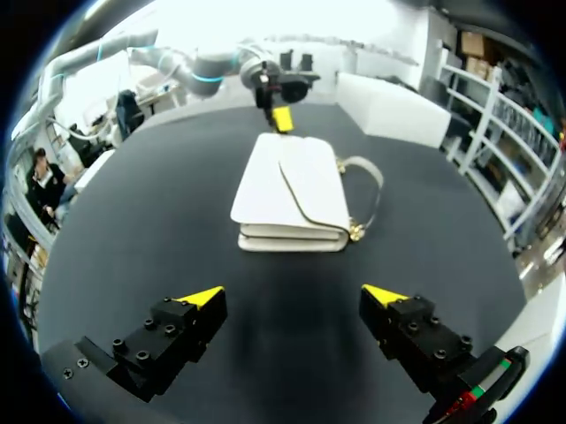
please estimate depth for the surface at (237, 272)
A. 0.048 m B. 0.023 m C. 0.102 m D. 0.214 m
D. 0.214 m

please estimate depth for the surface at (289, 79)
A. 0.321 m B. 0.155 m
A. 0.321 m

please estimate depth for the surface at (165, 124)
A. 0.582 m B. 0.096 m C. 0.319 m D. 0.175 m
A. 0.582 m

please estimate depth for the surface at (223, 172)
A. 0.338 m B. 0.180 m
A. 0.338 m

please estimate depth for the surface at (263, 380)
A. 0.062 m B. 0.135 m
B. 0.135 m

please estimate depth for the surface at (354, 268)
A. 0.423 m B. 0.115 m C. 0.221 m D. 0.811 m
C. 0.221 m

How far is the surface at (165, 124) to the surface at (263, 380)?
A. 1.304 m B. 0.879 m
B. 0.879 m

